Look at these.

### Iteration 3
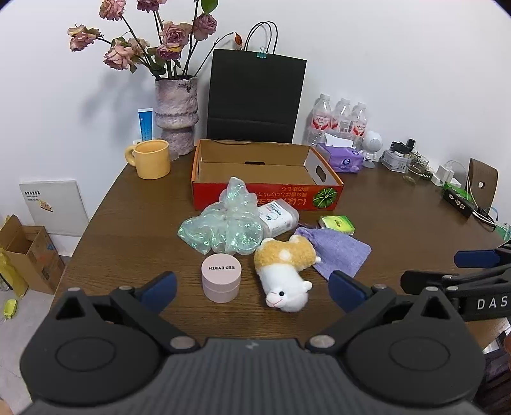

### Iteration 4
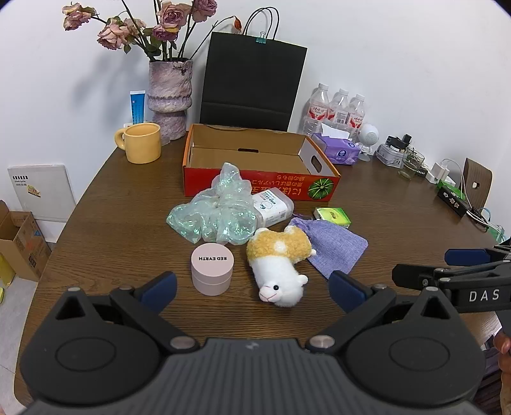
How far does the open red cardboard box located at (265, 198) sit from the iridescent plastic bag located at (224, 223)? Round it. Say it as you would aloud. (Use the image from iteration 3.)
six inches
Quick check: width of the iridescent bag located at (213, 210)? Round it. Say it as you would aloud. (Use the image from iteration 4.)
five inches
